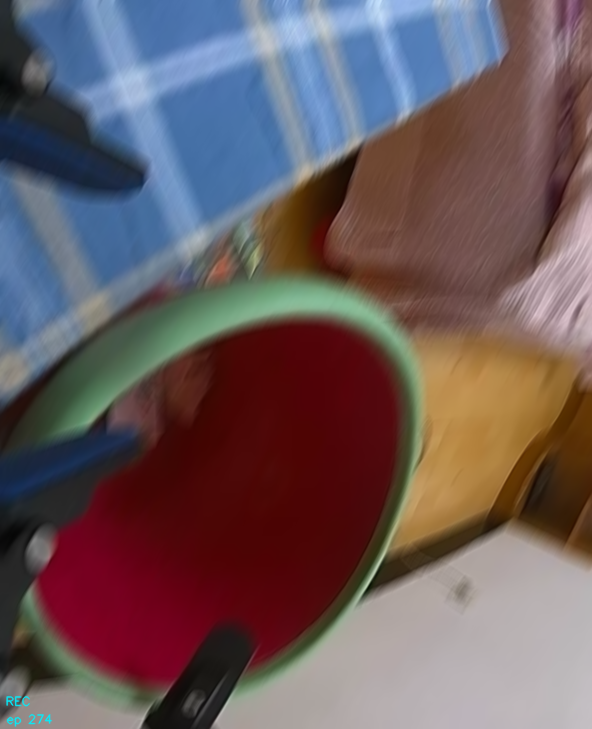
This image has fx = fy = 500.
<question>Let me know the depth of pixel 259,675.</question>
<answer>Around 10.4 in</answer>
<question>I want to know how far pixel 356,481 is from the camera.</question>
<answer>Around 12.8 in</answer>
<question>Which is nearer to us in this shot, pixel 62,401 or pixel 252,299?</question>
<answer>Pixel 62,401</answer>
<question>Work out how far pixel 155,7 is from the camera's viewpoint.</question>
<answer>Around 5.7 in</answer>
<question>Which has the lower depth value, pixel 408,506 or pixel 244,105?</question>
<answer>Pixel 244,105</answer>
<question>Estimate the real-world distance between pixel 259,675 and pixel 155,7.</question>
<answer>Around 13.7 in</answer>
